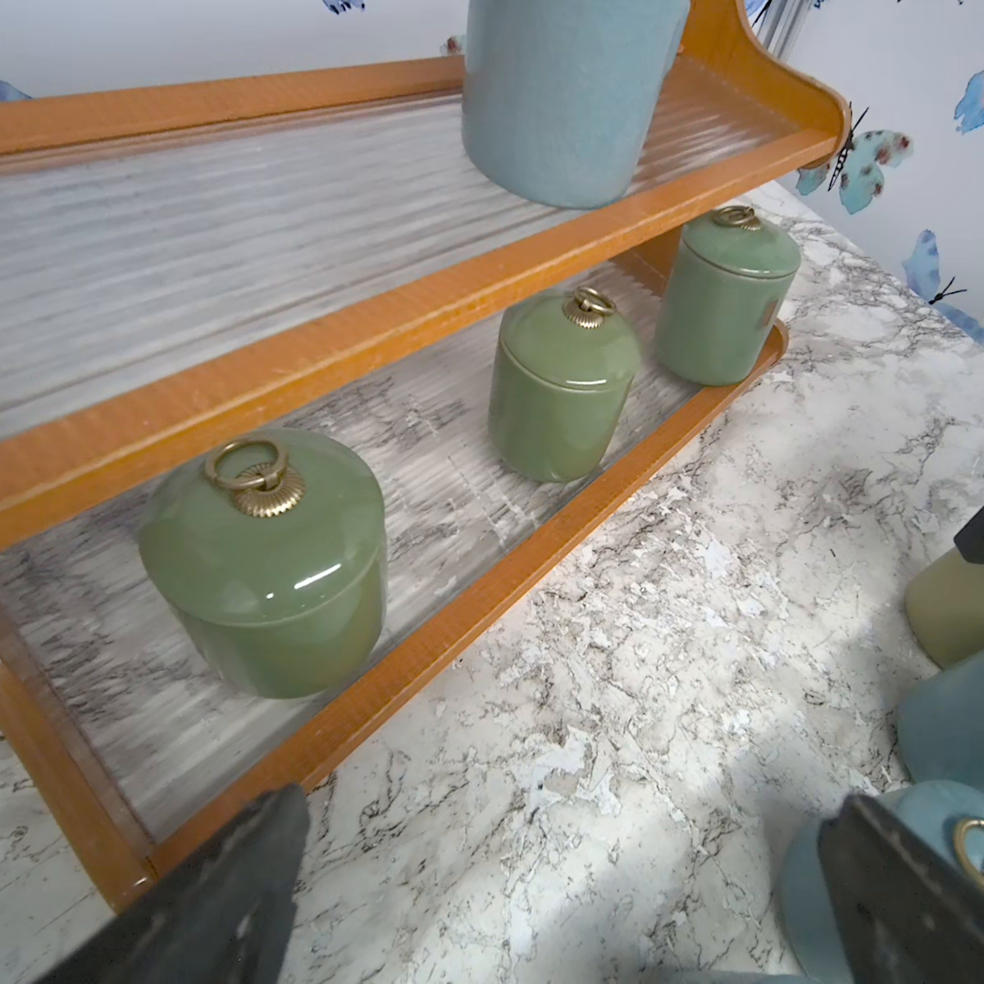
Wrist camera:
How much farther forward along the tool axis is the blue canister at x=561, y=103 than the fingertips in meters?
roughly 0.172 m
how far left right up down to get on the blue canister at x=561, y=103
(in meters)
0.001 m to the right; 0.117 m up
